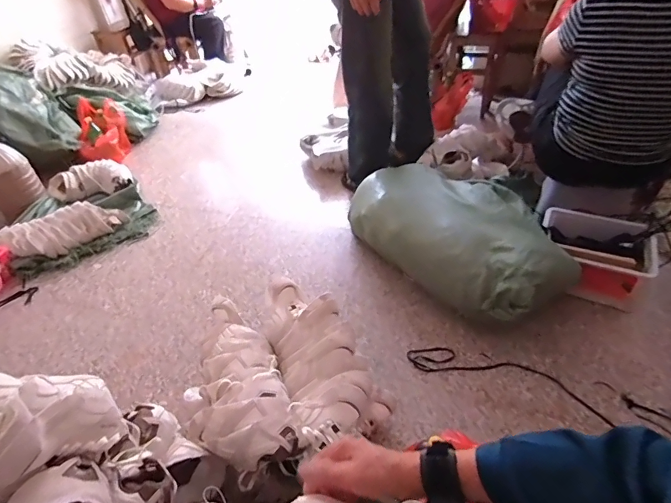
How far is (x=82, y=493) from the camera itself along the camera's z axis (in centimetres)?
46.4

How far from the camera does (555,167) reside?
1.332 metres

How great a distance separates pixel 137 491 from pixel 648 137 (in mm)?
1451

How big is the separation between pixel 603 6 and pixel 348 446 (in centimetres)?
120.3

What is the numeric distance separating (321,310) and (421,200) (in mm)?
478

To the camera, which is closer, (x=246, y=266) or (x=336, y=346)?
(x=336, y=346)

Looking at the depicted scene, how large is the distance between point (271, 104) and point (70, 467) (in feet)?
7.922

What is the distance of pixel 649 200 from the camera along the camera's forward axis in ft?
4.329

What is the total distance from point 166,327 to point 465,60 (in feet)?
6.707

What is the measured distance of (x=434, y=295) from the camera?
120.0 cm

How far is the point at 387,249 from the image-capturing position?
1254mm

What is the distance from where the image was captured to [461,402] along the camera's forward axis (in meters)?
1.045

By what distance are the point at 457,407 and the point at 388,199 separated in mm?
591

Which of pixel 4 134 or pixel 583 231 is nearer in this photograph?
pixel 583 231

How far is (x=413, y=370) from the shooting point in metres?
1.117

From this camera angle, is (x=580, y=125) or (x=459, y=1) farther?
(x=459, y=1)

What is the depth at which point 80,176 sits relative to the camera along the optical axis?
169.9 centimetres

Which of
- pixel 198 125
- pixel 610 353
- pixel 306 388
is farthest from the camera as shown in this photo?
pixel 198 125

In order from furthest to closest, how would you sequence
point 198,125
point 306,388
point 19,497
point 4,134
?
point 198,125
point 4,134
point 306,388
point 19,497

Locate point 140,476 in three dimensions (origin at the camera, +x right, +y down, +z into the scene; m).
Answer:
(-0.286, 0.329, 0.587)

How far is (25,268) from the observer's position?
1.366 meters

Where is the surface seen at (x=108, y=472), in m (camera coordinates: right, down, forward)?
(-0.331, 0.321, 0.580)

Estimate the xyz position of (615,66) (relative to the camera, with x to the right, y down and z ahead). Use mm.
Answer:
(736, -488, 1111)
